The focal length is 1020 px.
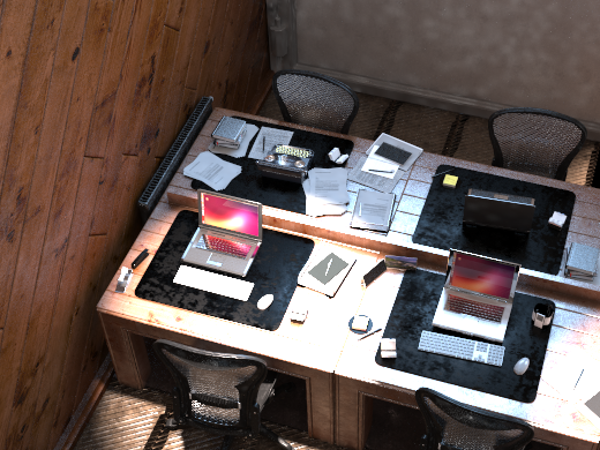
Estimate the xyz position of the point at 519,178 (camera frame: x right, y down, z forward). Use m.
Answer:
(1.33, -0.28, 6.17)

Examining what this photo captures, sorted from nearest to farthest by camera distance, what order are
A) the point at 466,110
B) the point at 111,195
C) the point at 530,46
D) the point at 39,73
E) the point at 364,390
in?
the point at 39,73, the point at 364,390, the point at 111,195, the point at 530,46, the point at 466,110

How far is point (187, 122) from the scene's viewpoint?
649 cm

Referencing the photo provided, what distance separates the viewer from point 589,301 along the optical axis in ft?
18.1

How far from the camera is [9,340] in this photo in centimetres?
502

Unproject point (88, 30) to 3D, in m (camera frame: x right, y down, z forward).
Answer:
(-1.04, -0.95, 5.08)

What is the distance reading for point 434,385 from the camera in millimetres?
5195

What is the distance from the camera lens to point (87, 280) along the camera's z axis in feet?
18.7

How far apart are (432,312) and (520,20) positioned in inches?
99.1

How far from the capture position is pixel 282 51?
7749 mm

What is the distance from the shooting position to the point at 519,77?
7.34 m

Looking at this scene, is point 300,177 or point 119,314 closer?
point 119,314

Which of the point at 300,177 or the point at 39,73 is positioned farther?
the point at 300,177

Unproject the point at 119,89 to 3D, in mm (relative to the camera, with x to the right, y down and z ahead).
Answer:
(-968, -727, 5554)

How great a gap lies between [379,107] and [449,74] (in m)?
0.59

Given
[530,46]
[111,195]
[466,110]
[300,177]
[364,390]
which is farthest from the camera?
[466,110]

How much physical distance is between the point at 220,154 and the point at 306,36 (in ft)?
5.74

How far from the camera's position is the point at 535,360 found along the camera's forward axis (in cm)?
527

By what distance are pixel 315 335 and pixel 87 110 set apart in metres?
1.66

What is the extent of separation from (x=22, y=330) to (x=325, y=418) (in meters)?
1.70

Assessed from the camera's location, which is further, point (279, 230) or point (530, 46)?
point (530, 46)

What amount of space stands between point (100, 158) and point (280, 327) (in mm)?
1323

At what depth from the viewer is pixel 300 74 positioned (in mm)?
6405
